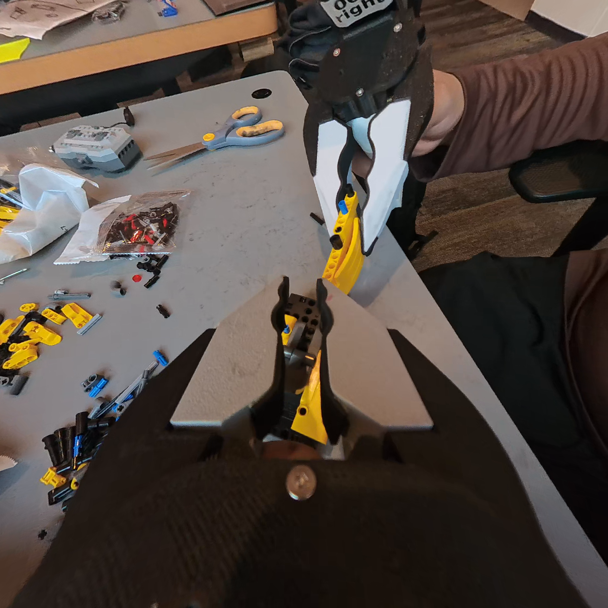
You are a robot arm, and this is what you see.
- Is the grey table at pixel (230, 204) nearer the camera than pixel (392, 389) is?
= No.
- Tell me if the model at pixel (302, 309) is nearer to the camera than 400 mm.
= Yes.
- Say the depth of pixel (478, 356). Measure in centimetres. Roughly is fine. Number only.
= 30
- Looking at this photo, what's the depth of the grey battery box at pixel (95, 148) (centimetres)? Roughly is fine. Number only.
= 34
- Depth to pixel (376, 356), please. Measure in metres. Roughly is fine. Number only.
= 0.08
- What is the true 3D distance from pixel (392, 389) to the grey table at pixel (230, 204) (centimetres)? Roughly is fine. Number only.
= 31
